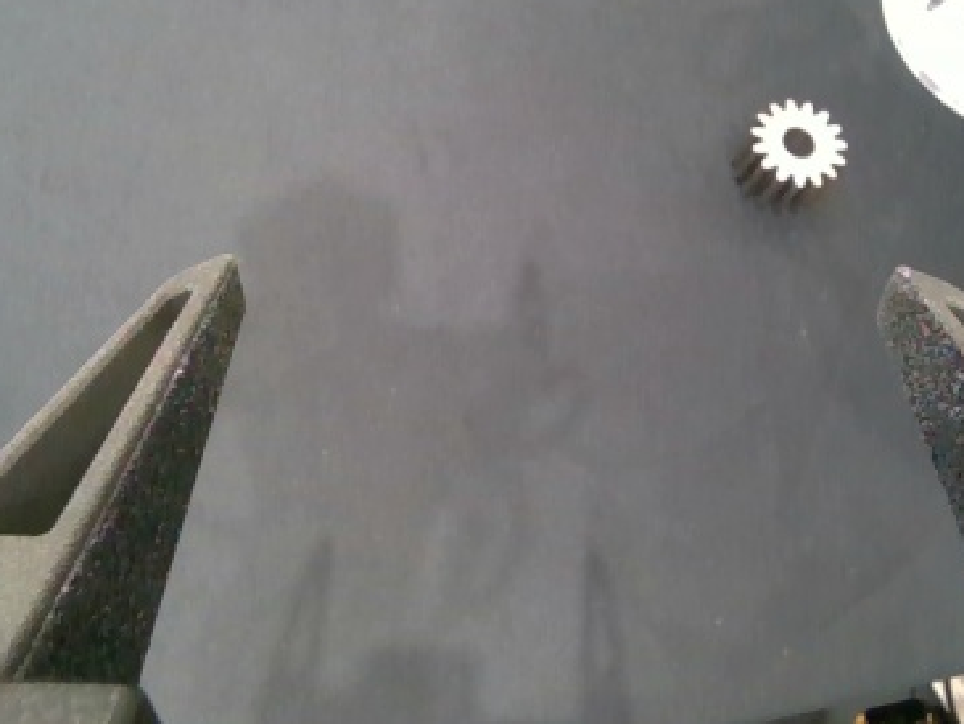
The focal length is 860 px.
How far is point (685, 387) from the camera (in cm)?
35.9
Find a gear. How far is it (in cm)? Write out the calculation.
Pixel: (793, 157)
Endpoints: (773, 196), (815, 111)
Size in pixels = sqrt((815 - 773)**2 + (196 - 111)**2) = 95 px
Physical size ~ 4.3 cm
Depth = focal length * physical size / size in pixels = 860 * 4.3 / 95 = 38.9 cm
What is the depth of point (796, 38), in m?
0.424
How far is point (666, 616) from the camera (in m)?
0.329
